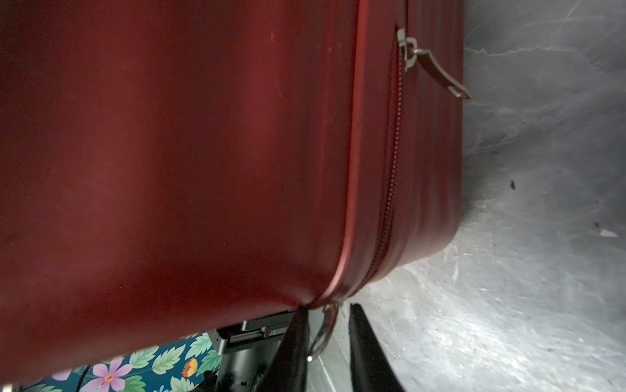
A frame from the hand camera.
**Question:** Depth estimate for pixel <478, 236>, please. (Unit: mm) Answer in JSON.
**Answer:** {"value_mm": 175}

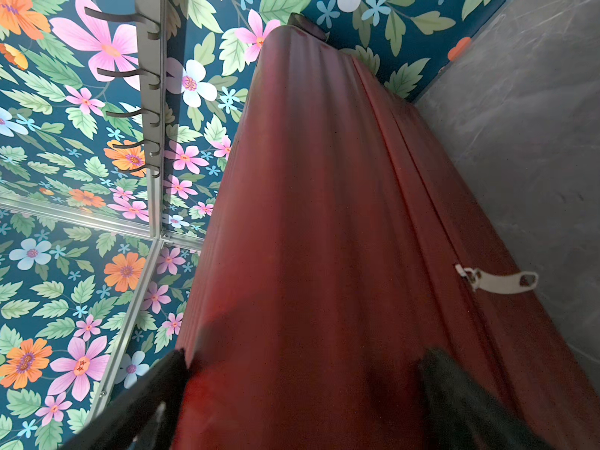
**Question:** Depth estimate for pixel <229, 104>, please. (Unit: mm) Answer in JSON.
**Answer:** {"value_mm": 476}

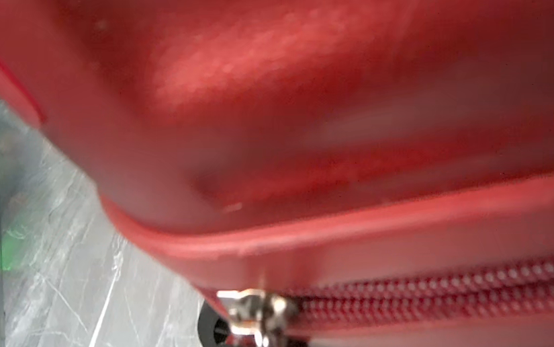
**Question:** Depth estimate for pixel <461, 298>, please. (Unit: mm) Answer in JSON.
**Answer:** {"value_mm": 84}

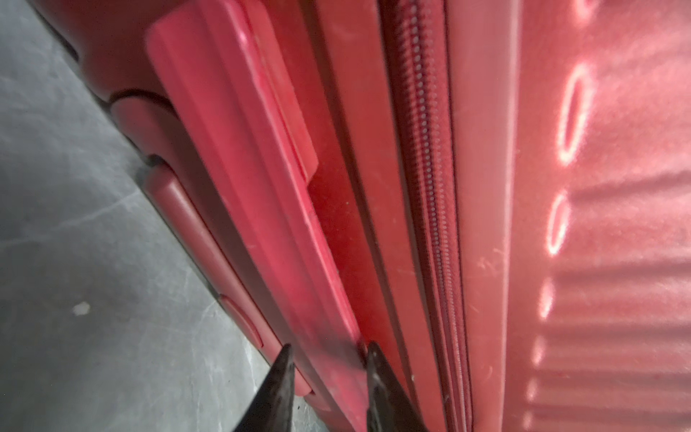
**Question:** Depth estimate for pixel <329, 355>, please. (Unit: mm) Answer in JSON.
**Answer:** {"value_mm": 98}

